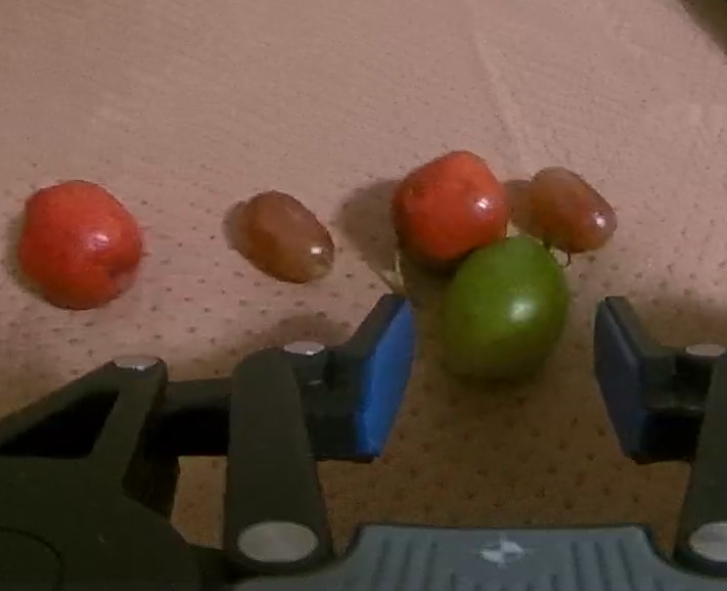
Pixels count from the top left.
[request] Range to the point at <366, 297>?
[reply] 8.0 in
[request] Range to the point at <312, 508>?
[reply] 2.8 in
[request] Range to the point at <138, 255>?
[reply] 8.0 in
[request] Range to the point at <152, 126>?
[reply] 9.7 in
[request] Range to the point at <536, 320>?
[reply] 6.8 in
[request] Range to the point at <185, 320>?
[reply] 8.0 in
